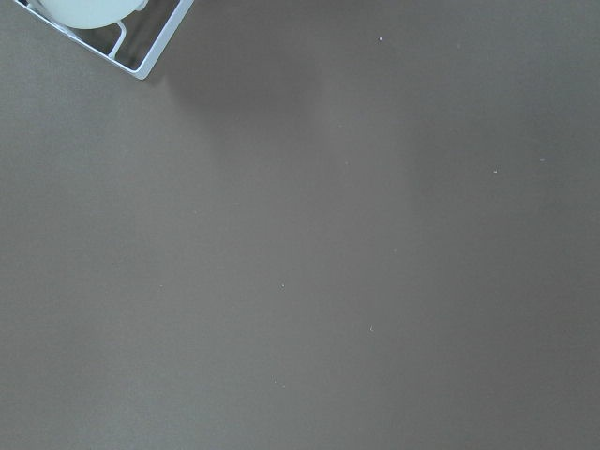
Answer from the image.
The spot at [212, 157] has a depth from the camera of 34.1 centimetres.
The spot at [194, 177] has a depth from the camera of 34.1 centimetres.
The spot at [235, 362] has a depth from the camera of 33.2 centimetres.
The spot at [345, 408] has a depth from the camera of 32.7 centimetres.
The spot at [89, 232] has a depth from the camera of 34.3 centimetres.
The spot at [147, 243] has a depth from the camera of 34.0 centimetres.
The distance from the camera to the spot at [581, 391] is 31.9 centimetres.
